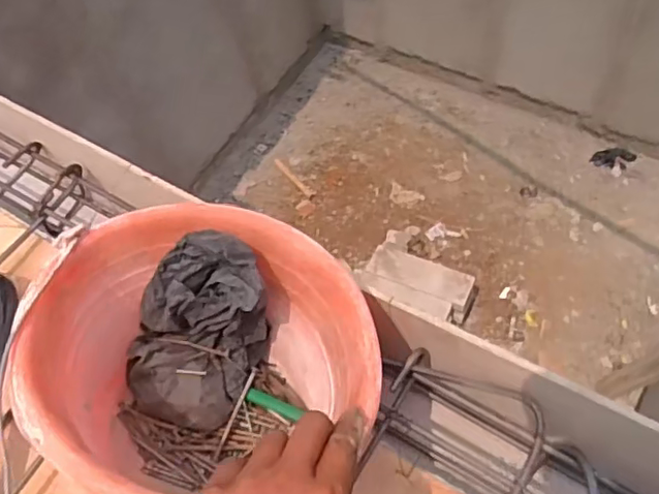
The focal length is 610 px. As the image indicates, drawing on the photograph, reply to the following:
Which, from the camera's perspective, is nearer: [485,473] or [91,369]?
[91,369]

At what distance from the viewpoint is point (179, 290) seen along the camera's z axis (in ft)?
1.574

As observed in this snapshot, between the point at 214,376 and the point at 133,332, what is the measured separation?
0.257 ft

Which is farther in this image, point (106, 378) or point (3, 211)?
point (3, 211)

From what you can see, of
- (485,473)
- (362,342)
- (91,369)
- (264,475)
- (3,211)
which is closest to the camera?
(264,475)

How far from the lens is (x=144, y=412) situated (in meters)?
0.511

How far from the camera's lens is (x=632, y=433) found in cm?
44.9

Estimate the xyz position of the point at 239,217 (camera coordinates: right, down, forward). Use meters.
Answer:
(-0.074, -0.024, 0.500)

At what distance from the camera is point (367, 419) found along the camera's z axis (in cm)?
39.4

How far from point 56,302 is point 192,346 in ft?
0.421

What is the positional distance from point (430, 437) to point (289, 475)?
30.6cm

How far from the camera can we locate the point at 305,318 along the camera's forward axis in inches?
20.18

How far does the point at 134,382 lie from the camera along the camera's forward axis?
20.02 inches

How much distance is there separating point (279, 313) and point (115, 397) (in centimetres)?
15.4

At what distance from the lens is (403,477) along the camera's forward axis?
51.9cm

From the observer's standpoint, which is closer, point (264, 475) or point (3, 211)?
point (264, 475)

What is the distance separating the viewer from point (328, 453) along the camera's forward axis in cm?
34.5

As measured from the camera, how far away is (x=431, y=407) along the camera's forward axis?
61.7 cm

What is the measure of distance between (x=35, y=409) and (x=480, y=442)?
0.408 meters

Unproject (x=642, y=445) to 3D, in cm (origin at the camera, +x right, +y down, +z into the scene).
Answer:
(23.2, 14.7, 45.3)

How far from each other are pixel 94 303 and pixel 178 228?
8.7 cm

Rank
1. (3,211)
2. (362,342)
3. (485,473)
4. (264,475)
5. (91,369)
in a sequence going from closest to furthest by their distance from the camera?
1. (264,475)
2. (362,342)
3. (91,369)
4. (485,473)
5. (3,211)

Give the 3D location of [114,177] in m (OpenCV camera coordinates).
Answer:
(-0.219, -0.071, 0.622)
